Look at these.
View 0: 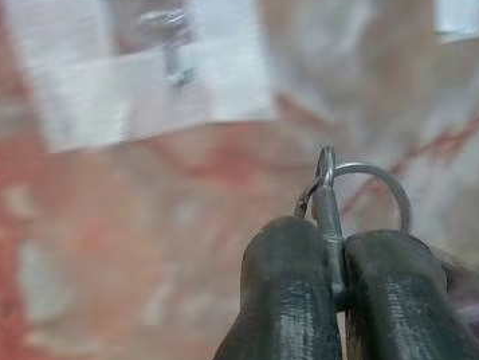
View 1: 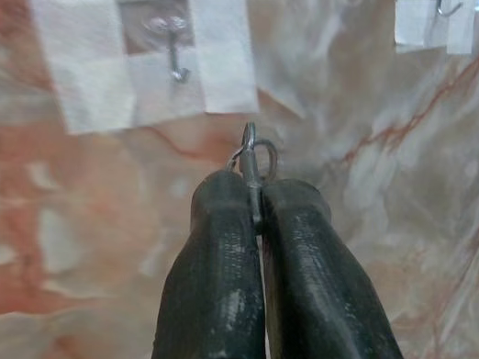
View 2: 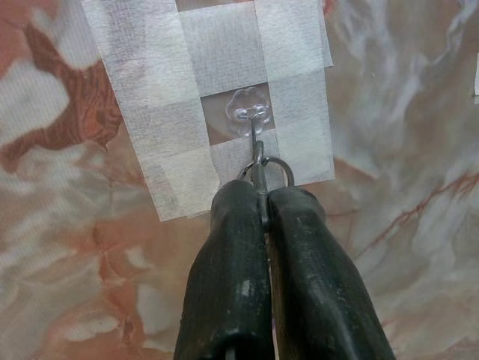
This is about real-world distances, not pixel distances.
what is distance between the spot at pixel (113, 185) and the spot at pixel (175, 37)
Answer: ~7.1 centimeters
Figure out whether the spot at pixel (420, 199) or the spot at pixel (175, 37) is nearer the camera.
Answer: The spot at pixel (175, 37)
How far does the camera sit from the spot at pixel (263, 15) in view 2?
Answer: ~13.7 centimeters
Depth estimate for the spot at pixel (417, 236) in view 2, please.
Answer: ~23.8 centimeters
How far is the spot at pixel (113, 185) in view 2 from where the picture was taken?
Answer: ~13.9 centimeters
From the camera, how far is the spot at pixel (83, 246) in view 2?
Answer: ~14.4 centimeters
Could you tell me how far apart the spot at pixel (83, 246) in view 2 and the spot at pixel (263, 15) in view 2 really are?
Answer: ~13.6 centimeters
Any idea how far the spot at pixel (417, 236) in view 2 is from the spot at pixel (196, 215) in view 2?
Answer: ~18.1 centimeters
